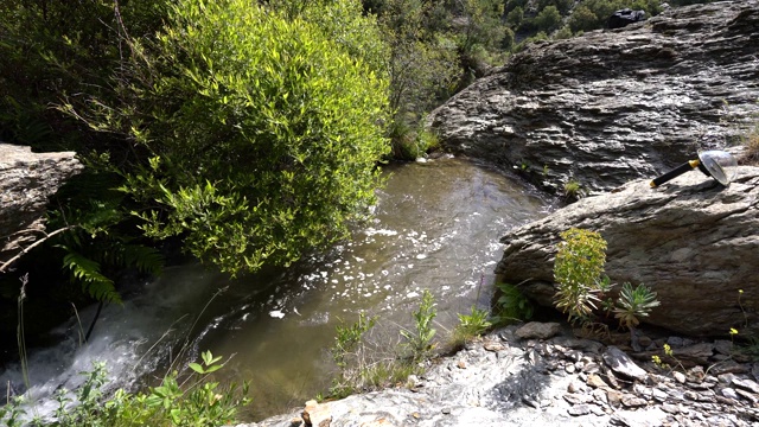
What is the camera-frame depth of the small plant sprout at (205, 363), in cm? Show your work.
Edges: (188, 364), (224, 364)
Actual span across the view ≈ 22.5 cm
Span in pixels = 224 − 188 = 36 px
Focal length ≈ 380 px
Depth = focal length × actual span / span in pixels = 380 × 22.5 / 36 = 237.5 cm
